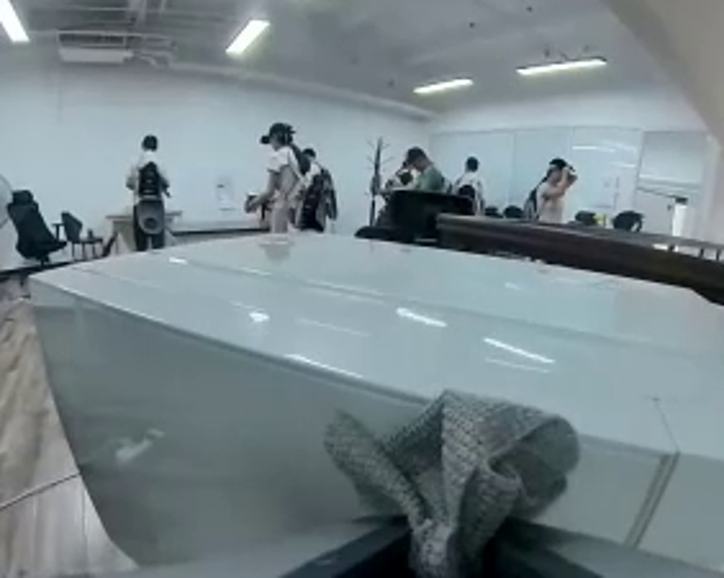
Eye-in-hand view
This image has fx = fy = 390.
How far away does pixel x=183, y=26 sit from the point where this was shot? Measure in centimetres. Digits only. 465.2
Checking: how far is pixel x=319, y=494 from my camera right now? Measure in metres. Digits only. 0.139
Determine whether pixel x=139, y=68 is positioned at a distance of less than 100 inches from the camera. No
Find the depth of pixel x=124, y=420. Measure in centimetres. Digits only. 19.8
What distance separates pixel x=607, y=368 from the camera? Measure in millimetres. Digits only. 123
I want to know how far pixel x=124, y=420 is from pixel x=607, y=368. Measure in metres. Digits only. 0.238
